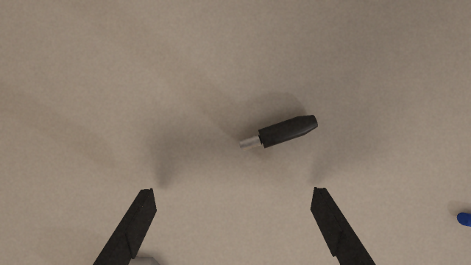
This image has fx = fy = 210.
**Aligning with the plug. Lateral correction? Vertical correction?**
Right 22 mm, then up 33 mm

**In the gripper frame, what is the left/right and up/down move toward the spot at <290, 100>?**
Right 27 mm, then up 46 mm

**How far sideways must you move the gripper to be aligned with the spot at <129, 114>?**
Left 50 mm

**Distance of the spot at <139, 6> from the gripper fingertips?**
94 mm

